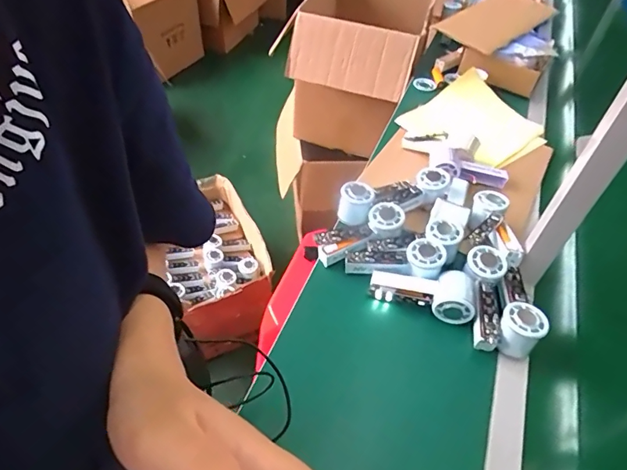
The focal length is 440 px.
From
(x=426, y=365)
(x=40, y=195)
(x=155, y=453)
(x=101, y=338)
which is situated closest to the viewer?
(x=155, y=453)

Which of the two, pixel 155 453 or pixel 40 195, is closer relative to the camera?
pixel 155 453

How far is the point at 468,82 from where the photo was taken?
1.095 m

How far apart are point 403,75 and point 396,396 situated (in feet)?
2.711

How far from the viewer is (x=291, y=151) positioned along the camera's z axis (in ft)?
4.863

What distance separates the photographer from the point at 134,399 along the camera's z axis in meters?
0.201

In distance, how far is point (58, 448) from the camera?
21.1 cm

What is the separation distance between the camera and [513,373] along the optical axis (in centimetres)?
62.0

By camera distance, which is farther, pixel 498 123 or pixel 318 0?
pixel 318 0

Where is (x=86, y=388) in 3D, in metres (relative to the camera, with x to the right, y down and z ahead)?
(-0.118, 0.079, 0.229)

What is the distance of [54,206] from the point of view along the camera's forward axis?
203 mm

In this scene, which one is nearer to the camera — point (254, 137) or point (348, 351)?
point (348, 351)

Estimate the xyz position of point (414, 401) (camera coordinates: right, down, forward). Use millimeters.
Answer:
(145, 237, 628)

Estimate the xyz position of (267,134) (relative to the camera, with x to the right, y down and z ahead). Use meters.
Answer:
(-0.269, -0.587, 2.562)

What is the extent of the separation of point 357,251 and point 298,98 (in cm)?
80.8

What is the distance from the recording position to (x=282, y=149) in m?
1.511

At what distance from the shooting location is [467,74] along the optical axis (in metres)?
1.086

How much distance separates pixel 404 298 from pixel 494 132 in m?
0.625

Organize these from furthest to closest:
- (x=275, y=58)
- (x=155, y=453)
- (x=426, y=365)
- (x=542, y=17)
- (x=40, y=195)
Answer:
(x=275, y=58), (x=542, y=17), (x=426, y=365), (x=40, y=195), (x=155, y=453)

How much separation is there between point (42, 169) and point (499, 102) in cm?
108.2

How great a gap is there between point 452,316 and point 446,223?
0.152m

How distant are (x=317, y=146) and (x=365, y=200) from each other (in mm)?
759

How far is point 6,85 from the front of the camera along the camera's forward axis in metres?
0.185
